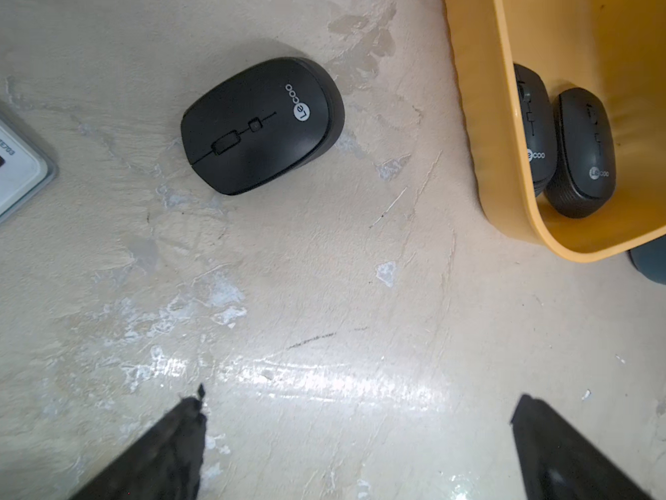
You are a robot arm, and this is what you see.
**Question:** When the black mouse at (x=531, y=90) and the black mice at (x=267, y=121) are slid together sideways, which edge of the black mouse makes contact, right or left?
**Answer:** left

**Question:** If the picture were rotated 270 degrees clockwise, would the black mice appear below or above the black mouse?
**Answer:** below

**Question:** Should a planner that only sees the right half of the picture be able to grasp the yellow plastic tub at (x=568, y=4)?
**Answer:** yes

